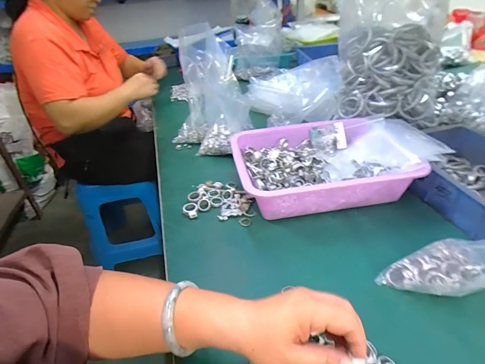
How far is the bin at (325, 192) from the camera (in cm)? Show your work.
Edges: (244, 190), (428, 163)
Actual span ≈ 34.5 cm
Span in pixels = √((428 − 244)² + (190 − 163)²) = 186 px
Focal length ≈ 300 px
Depth = focal length × actual span ÷ span in pixels = 300 × 34.5 ÷ 186 = 55.6 cm
